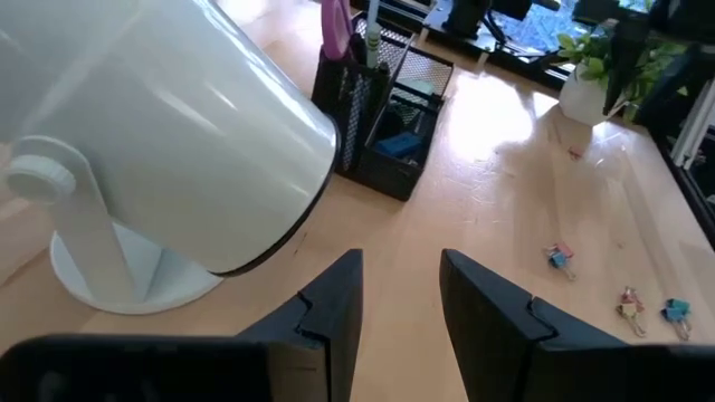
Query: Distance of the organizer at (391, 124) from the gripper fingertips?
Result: 0.281 metres
